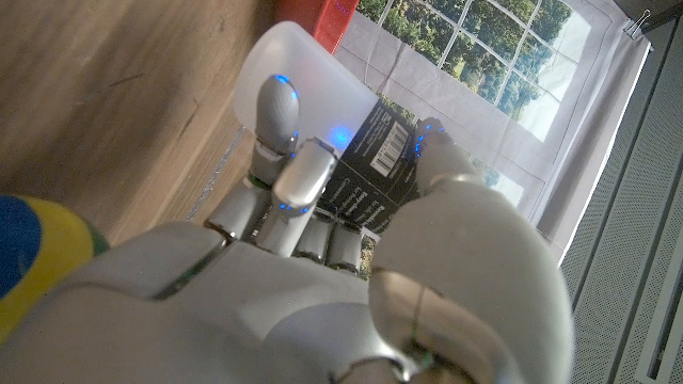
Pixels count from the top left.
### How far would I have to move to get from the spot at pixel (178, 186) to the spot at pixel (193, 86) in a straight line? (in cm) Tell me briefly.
Best guess: 10.2 cm.

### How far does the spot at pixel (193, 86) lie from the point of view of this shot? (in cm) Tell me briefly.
It's 18.1 cm away.

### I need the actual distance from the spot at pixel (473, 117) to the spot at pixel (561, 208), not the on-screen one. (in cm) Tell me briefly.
Close to 37.8 cm.

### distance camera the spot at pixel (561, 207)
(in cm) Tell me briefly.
Somewhere near 72.4 cm.

